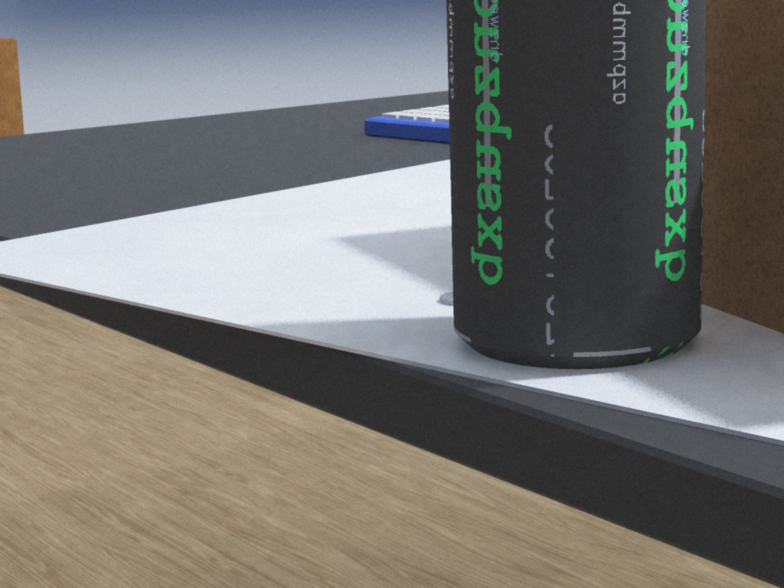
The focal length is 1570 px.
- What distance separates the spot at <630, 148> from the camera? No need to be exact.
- ~0.52 m
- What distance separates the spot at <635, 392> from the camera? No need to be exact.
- ~0.51 m
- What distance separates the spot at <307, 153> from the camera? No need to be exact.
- ~1.12 m
